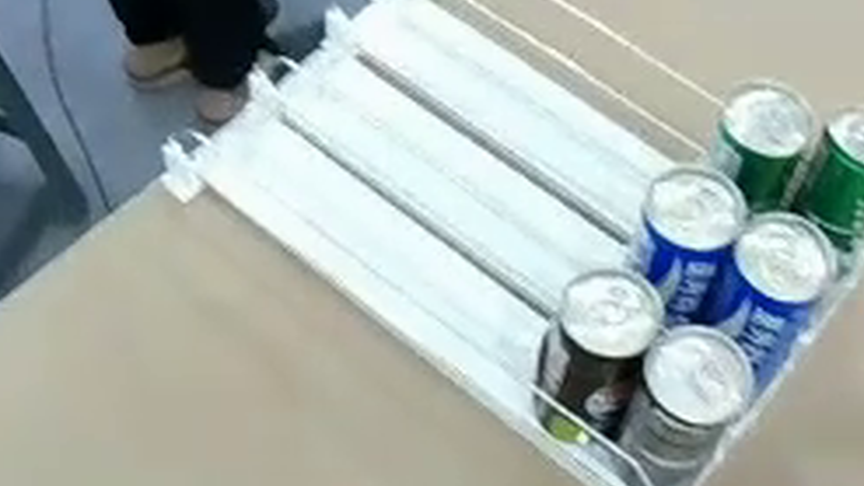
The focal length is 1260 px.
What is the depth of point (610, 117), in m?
0.83
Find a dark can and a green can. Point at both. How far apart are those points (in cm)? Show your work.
Dark can: at (603, 326), depth ≈ 60.5 cm
Green can: at (767, 127), depth ≈ 64.4 cm
Gap in the image plane ≈ 14.3 cm
Depth gap = 64.4 - 60.5 = 3.9 cm
Total distance = √(gap in the image plane² + depth gap²) = √(14.3² + 3.9²) = 14.8 cm
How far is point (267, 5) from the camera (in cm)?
178.5
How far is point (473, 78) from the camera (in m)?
0.84
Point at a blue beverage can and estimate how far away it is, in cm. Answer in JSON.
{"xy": [697, 208], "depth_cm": 61.8}
